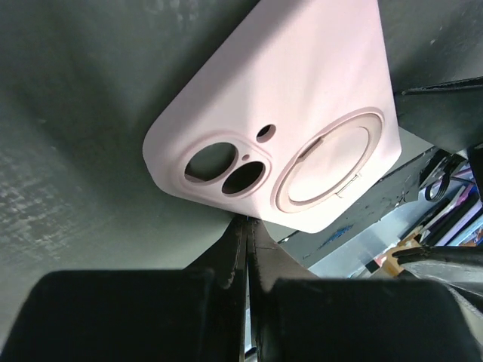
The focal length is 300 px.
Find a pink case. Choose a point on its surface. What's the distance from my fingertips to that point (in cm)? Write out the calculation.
Where the fingertips would meet: pixel (247, 219), depth ~ 14.9 cm
Pink case: pixel (300, 69), depth ~ 7.5 cm
Ahead = object depth - fingertip depth = 7.5 - 14.9 = -7.4 cm
Right of the fingertips ~ 1.3 cm
Down from the fingertips ~ -4.8 cm
Straight-line distance = sqrt(ahead**2 + right**2 + down**2) = sqrt((-7.4)**2 + 1.3**2 + (-4.8)**2) = 8.9 cm
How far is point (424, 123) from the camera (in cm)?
14.7
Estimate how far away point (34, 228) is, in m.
0.080
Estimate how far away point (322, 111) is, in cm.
9.4
